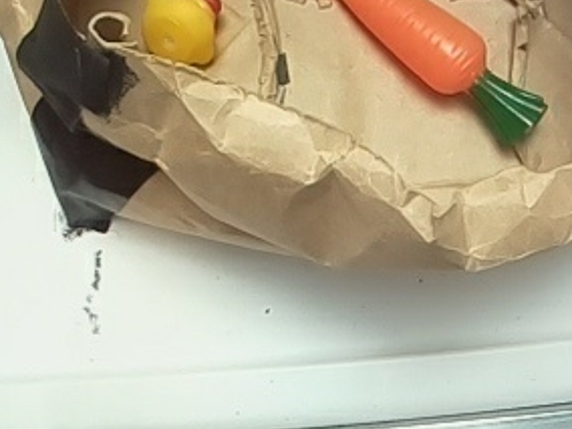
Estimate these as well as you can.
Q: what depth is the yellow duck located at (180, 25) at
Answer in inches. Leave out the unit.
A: 11.0
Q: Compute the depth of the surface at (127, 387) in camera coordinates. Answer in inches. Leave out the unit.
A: 11.4
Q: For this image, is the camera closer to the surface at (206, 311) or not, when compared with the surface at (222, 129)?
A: No
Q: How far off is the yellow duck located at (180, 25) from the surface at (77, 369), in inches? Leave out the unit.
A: 6.1
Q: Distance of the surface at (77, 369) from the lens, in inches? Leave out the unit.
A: 11.6
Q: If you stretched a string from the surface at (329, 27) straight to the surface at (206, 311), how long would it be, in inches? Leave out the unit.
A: 5.4
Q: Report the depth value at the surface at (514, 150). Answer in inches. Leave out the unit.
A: 11.1
